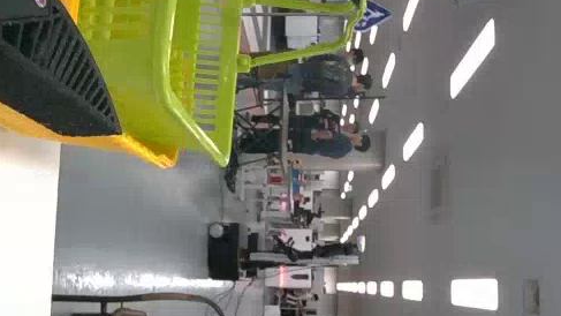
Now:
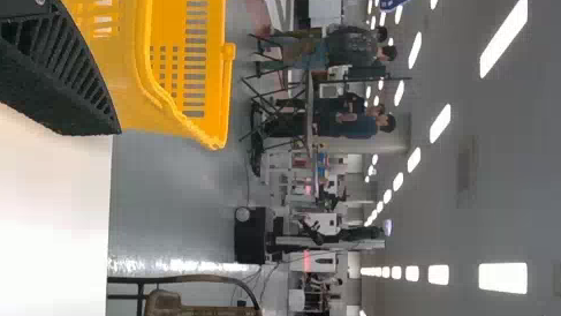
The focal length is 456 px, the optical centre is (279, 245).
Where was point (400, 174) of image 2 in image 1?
[375, 191]
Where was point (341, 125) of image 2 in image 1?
[316, 142]
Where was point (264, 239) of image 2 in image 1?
[238, 255]
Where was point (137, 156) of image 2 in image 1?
[106, 170]
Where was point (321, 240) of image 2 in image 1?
[296, 256]
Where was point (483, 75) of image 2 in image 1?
[454, 95]
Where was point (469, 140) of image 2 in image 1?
[441, 158]
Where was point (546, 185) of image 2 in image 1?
[515, 203]
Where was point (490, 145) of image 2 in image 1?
[461, 164]
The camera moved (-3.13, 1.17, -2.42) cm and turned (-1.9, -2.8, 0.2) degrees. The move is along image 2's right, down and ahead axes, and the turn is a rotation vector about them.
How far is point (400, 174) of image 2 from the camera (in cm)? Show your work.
In image 1: (375, 191)
Lens distortion: small
With the camera's turn undone = (375, 191) rotated by (1.9, 2.8, -0.2) degrees = (399, 174)
Parallax in x = 399 − 400 = -1 px, too small to triangulate
Depth ≈ 841.5 cm
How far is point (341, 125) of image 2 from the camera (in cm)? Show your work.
In image 1: (316, 142)
Lens distortion: small
With the camera's turn undone = (316, 142) rotated by (1.9, 2.8, -0.2) degrees = (339, 125)
Parallax in x = 339 − 341 = -2 px, too small to triangulate
Depth ≈ 596.6 cm
